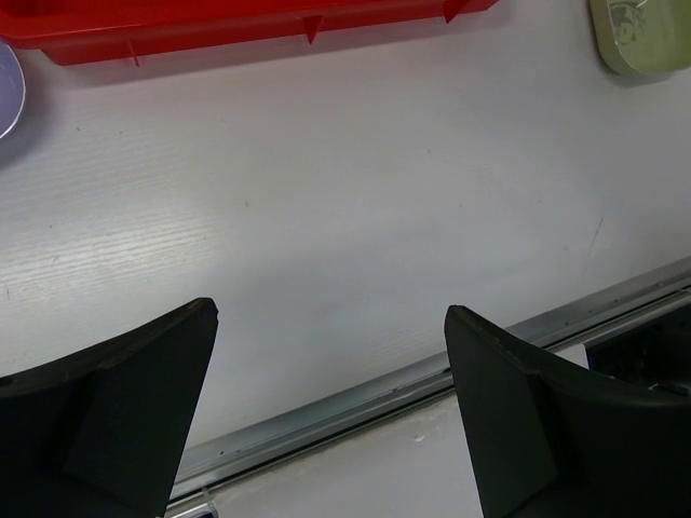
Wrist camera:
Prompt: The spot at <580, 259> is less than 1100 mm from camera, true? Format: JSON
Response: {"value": true}

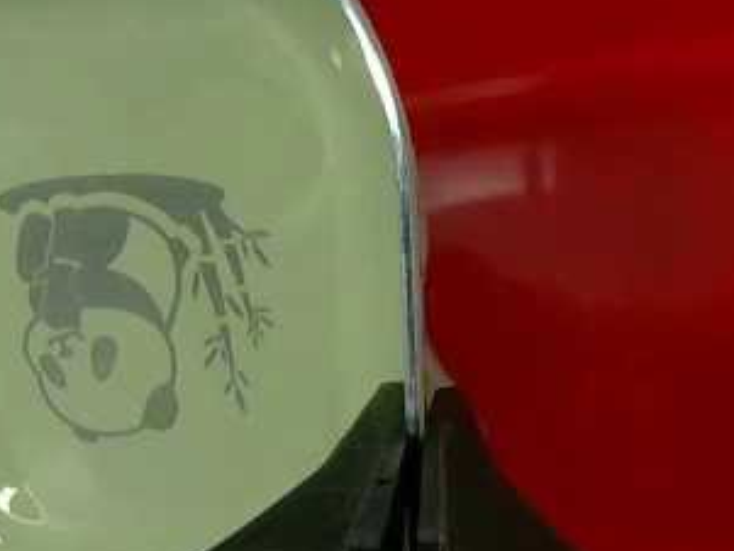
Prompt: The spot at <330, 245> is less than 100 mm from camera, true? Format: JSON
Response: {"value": false}

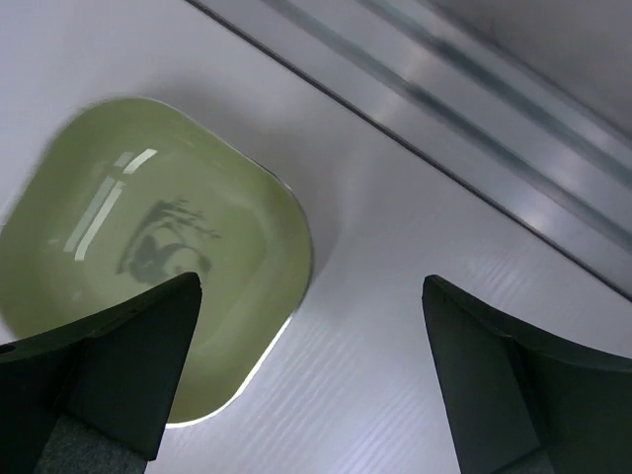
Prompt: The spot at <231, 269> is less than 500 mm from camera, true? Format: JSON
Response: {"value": true}

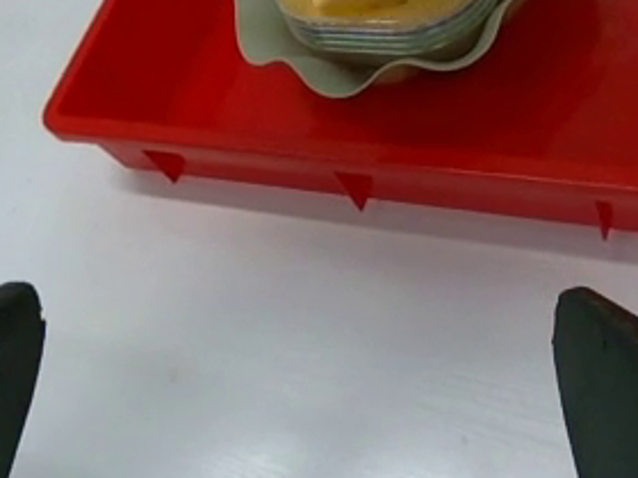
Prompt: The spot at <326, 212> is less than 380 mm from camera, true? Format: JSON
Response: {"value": false}

